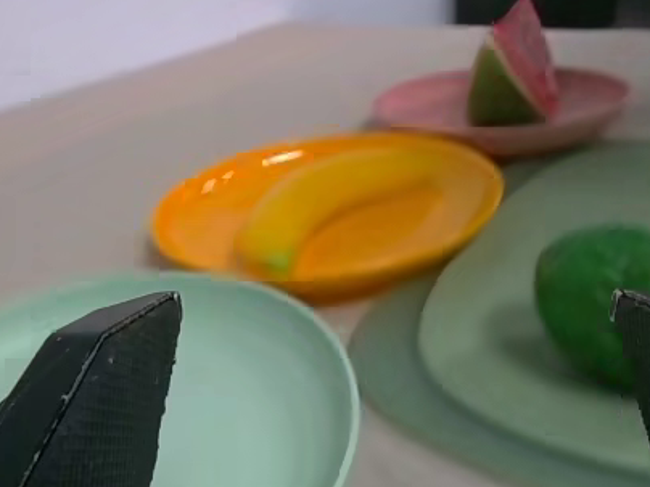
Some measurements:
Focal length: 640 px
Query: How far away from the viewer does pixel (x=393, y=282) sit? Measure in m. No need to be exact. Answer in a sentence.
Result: Pixel (x=393, y=282) is at a depth of 0.29 m.
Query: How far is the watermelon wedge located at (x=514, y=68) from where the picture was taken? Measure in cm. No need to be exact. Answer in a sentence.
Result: In this image, the depth of the watermelon wedge located at (x=514, y=68) is roughly 41 cm.
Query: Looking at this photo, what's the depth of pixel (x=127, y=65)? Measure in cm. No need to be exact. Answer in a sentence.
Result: The z-distance from the camera to pixel (x=127, y=65) is 83 cm.
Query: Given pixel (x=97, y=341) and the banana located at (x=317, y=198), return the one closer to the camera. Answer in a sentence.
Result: Comparing how far pixel (x=97, y=341) and the banana located at (x=317, y=198) are from the camera, the nearer is pixel (x=97, y=341).
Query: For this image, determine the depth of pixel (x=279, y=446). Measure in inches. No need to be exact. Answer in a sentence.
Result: Pixel (x=279, y=446) sits 8 in from the camera.
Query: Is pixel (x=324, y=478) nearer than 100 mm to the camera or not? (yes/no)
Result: No.
